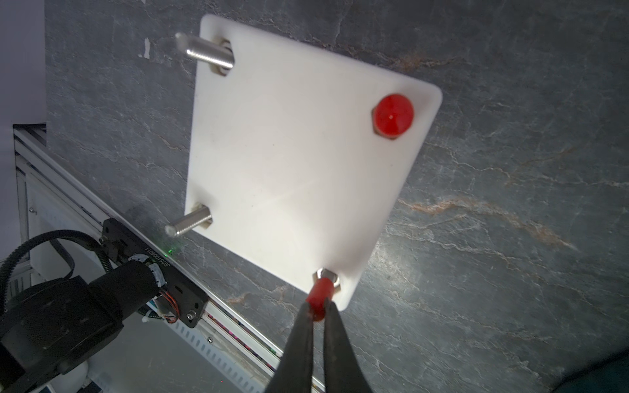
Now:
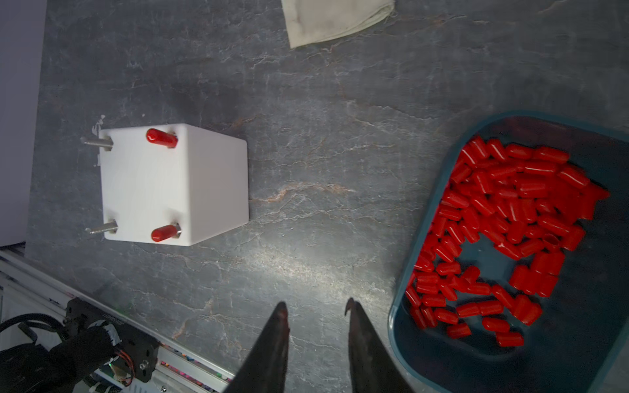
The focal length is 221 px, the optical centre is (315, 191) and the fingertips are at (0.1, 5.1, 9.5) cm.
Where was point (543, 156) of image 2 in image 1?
out of view
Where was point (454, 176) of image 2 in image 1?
out of view
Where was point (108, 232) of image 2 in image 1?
[198, 225]
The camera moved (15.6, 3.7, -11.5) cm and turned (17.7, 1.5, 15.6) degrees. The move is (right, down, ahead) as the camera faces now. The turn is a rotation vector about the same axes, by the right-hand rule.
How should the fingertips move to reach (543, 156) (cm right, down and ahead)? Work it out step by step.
Same point in image 1: out of view, so can't triangulate
Depth by eye: about 21.6 cm
Right of the camera: about 22.4 cm
Down from the camera: about -3.1 cm
Offset = (right, down, depth) - fingertips = (22.4, -3.1, 21.6) - (0.1, 5.1, 9.5) = (22.3, -8.2, 12.1) cm
If I closed now, would that point be between the fingertips? no
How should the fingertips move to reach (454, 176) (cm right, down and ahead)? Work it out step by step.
Same point in image 1: out of view, so can't triangulate
Depth by eye: about 23.8 cm
Right of the camera = (x - centre x) * depth / focal length = (454 - 315) * 23.8 / 221 = 15.0 cm
Down from the camera = (y - centre y) * depth / focal length = (176 - 191) * 23.8 / 221 = -1.6 cm
Offset = (right, down, depth) - fingertips = (15.0, -1.6, 23.8) - (0.1, 5.1, 9.5) = (14.9, -6.7, 14.3) cm
If I closed now, would that point be between the fingertips? no
